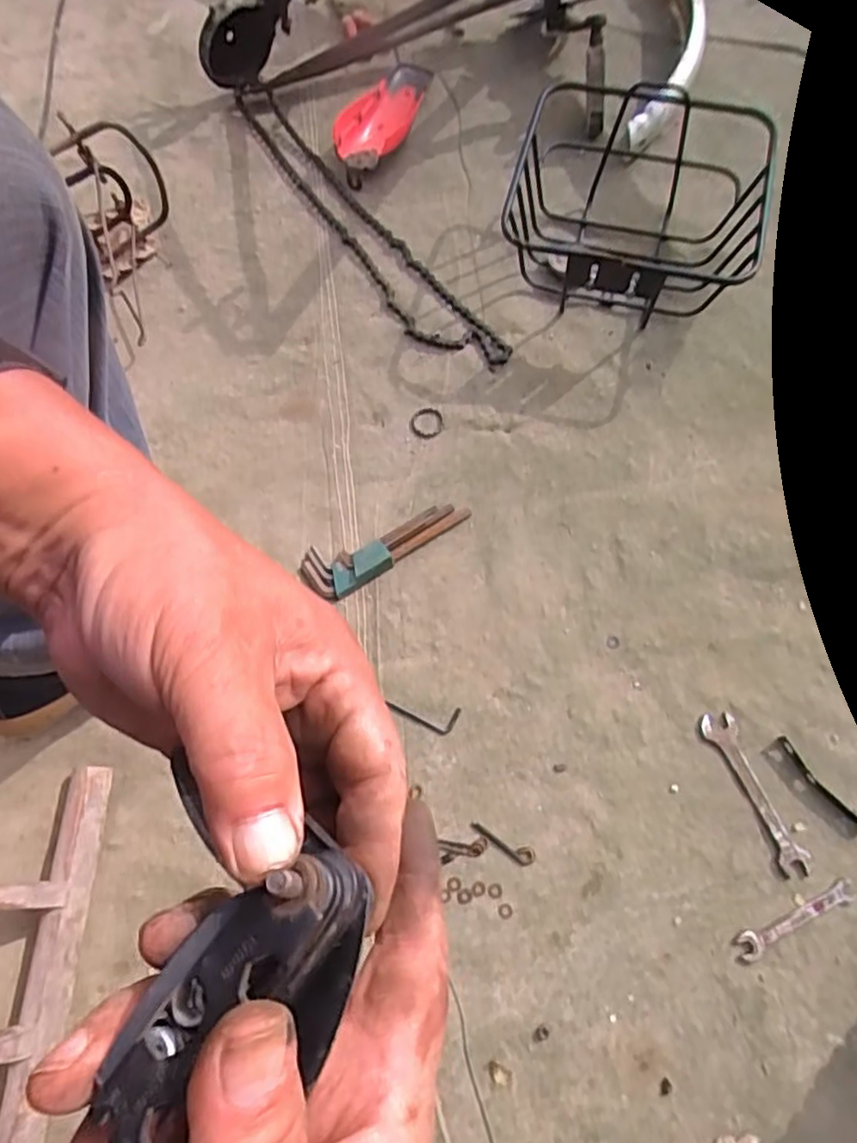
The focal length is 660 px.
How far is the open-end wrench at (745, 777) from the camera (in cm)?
60.7
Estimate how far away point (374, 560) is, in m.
0.675
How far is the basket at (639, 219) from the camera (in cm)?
73.2
